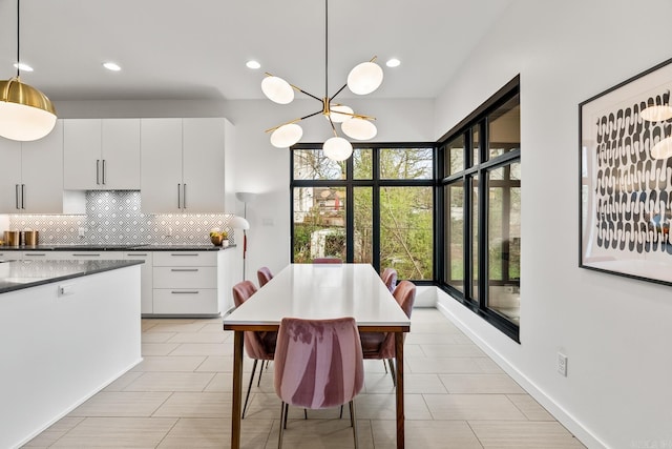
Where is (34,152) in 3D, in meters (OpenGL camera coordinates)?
(-3.88, 0.92, -4.64)

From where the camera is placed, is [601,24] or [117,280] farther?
[117,280]

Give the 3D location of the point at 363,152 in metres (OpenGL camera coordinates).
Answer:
(0.40, 1.03, -5.19)

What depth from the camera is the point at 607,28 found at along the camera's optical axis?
1821mm

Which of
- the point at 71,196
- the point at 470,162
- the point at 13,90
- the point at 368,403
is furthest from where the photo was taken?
the point at 71,196

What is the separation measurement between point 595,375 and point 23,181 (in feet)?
20.3

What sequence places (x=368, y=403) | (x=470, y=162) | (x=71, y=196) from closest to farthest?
(x=368, y=403) → (x=470, y=162) → (x=71, y=196)

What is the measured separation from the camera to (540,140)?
2.48m

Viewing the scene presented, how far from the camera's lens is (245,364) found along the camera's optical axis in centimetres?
308

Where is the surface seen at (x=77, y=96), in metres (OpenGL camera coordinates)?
(-3.47, 1.72, -4.84)

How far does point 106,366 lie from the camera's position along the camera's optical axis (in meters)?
2.68

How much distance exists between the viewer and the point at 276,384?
5.53 feet

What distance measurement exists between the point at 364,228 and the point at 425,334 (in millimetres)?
1825

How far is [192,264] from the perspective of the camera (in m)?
4.45

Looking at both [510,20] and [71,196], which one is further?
[71,196]

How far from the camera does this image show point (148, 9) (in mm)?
2893

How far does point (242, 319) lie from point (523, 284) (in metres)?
2.13

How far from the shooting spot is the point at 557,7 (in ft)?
7.38

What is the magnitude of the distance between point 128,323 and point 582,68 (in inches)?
143

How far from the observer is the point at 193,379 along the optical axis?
9.21 ft

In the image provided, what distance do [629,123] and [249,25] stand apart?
2860mm

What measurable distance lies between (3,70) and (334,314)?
4694 millimetres

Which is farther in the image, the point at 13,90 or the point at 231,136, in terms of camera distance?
the point at 231,136
